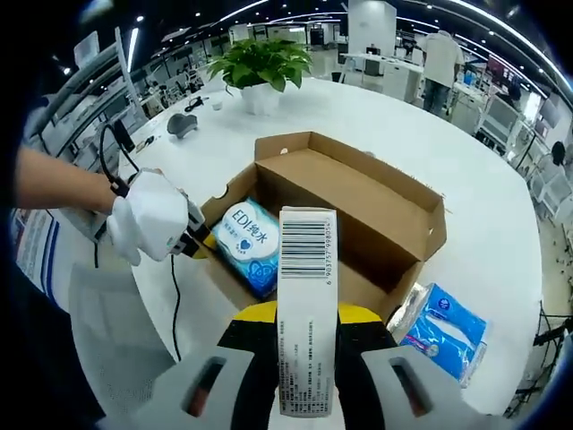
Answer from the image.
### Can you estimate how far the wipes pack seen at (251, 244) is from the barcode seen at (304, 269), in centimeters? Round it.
Roughly 17 cm

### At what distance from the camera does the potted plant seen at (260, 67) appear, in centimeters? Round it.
Roughly 45 cm

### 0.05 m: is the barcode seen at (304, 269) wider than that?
No

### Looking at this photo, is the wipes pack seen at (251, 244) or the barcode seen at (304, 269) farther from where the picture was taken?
The wipes pack

